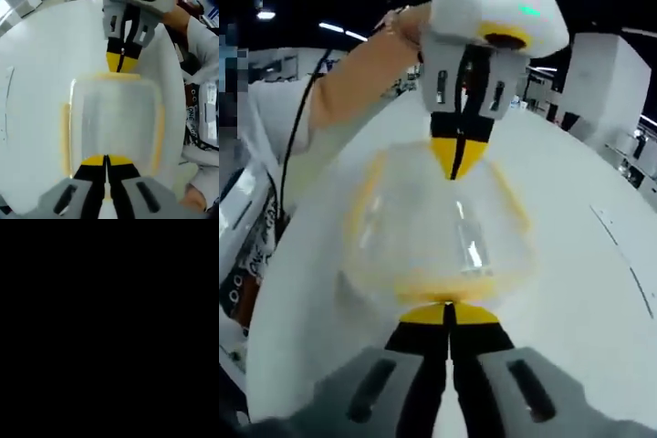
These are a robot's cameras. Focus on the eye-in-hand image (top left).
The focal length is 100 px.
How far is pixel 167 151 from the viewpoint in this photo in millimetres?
208

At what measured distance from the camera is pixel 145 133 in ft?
0.678

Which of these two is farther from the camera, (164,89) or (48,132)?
(164,89)

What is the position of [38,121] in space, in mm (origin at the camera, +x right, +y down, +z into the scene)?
(-178, 29, 193)

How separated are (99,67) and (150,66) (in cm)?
13.0

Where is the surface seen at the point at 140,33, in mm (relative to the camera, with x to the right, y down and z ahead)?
(44, -103, 98)

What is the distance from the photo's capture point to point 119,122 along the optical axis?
0.205 metres

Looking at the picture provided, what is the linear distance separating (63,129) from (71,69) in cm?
14.3

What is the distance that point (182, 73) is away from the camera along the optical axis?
40.2cm

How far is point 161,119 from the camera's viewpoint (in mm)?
211

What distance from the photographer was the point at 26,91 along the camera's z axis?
0.640ft

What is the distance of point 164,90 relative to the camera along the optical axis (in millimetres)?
216

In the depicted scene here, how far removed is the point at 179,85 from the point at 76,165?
346 millimetres

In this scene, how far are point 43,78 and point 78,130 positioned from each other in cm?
16.3

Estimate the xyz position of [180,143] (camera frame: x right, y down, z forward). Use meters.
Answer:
(0.208, 0.096, 0.212)

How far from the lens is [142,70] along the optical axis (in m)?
0.216

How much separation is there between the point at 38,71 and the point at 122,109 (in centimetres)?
25.0

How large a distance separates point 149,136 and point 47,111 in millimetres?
247

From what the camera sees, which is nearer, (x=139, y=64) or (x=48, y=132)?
(x=48, y=132)

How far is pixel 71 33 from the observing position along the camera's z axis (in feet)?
0.700
